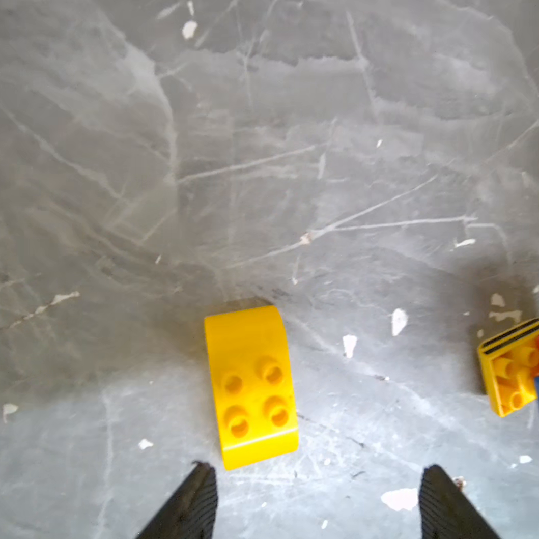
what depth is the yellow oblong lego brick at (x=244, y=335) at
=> about 14.0 centimeters
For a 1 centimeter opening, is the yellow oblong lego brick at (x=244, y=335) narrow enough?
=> no
